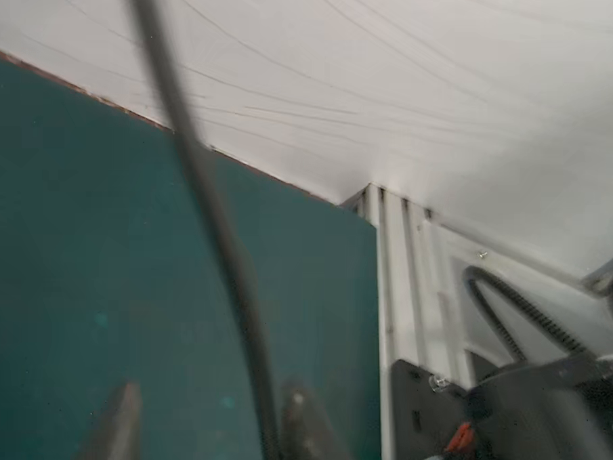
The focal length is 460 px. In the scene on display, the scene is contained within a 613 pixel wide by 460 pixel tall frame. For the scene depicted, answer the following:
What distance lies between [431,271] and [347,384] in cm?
17.2

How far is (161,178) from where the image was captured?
1.360ft

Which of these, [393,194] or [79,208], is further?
[393,194]

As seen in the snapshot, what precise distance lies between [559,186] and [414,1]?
0.804 feet

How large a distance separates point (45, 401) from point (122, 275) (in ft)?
0.320

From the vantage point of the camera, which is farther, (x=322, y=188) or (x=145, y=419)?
(x=322, y=188)

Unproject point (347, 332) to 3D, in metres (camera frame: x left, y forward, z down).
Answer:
(-0.029, 0.409, 0.076)

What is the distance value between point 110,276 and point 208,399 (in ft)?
0.355

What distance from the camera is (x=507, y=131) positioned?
0.498 m

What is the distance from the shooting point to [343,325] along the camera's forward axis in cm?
41.2

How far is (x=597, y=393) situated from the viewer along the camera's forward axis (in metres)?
0.258

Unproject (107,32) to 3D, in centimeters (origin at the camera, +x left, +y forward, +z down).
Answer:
(22.1, 45.2, -20.5)

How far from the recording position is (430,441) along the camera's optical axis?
1.217 ft

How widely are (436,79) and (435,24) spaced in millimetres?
53

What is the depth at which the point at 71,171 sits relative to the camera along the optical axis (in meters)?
0.369

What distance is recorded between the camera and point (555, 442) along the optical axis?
0.815 feet

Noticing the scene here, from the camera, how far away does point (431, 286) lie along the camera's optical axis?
493 mm

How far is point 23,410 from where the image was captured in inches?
10.21

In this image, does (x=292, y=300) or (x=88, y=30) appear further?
(x=88, y=30)

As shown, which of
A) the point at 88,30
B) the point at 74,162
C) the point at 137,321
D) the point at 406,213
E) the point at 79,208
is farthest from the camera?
the point at 406,213

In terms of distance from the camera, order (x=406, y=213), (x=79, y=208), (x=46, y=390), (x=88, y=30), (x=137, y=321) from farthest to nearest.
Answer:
(x=406, y=213)
(x=88, y=30)
(x=79, y=208)
(x=137, y=321)
(x=46, y=390)

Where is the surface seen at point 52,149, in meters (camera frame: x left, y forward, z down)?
(0.231, 0.373, -0.067)

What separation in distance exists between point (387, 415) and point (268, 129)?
29.1cm
